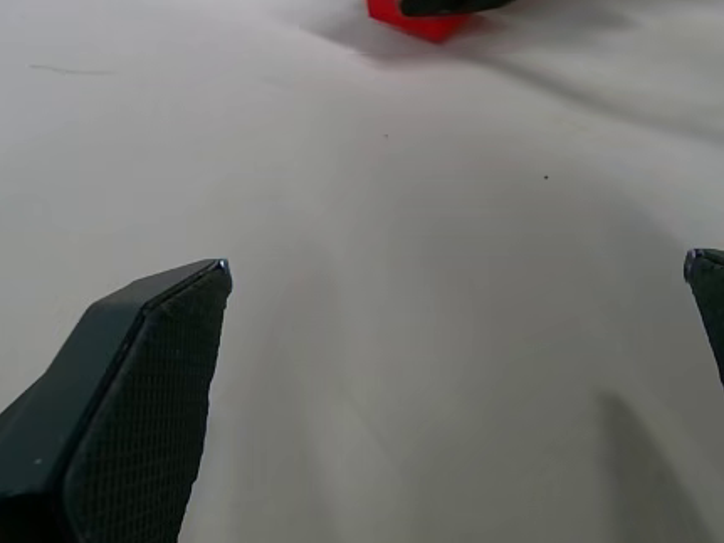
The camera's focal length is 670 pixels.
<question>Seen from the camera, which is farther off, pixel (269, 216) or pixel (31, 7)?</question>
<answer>I think pixel (31, 7).</answer>
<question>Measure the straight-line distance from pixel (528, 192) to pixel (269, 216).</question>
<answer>2.5 inches</answer>
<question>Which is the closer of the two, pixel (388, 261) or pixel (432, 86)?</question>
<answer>It looks like pixel (388, 261) is nearer.</answer>
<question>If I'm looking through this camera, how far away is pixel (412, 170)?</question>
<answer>6.6 inches from the camera.</answer>
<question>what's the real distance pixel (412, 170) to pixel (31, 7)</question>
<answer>Just about 7.3 inches.</answer>
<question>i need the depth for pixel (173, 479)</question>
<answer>Approximately 3.2 inches.</answer>
